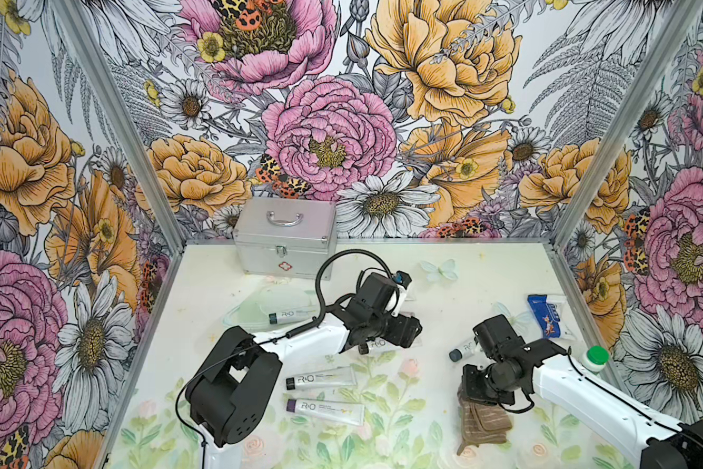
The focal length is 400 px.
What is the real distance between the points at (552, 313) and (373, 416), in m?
0.53
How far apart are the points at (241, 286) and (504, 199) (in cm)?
79.9
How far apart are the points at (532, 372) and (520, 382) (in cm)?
4.3
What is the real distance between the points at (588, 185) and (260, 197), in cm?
91.1
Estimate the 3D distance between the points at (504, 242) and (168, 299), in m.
1.02
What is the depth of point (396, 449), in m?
0.85
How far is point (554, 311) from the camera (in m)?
1.03
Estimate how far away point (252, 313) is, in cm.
106.8
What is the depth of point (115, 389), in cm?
96.0
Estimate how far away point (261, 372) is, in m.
0.50
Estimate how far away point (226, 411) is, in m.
0.51
